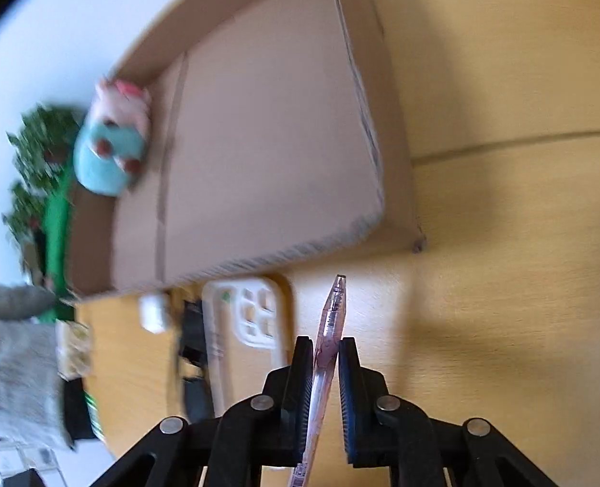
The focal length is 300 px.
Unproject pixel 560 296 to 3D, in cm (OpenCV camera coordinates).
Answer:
(13.0, 2.4, 10.3)

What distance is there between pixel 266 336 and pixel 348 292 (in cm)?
7.7

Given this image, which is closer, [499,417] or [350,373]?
[350,373]

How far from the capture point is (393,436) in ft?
0.195

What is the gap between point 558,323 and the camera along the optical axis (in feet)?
0.334

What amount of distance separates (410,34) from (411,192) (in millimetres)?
131

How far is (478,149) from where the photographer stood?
0.138 metres

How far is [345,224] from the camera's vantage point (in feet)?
0.592

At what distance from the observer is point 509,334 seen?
11.8 cm

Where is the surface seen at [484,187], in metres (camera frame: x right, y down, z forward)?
(0.098, -0.032, 0.135)

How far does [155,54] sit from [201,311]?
362mm

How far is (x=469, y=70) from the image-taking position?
0.141m

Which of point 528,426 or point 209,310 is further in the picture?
point 209,310

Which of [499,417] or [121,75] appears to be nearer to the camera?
[499,417]

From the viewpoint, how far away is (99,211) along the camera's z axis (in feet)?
1.271

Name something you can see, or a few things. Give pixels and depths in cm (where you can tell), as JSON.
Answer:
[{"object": "pen", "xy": [330, 318], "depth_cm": 11.4}, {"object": "plant", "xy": [42, 165]}]

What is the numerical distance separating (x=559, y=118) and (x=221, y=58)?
34.2cm

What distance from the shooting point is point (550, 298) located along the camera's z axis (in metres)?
0.106
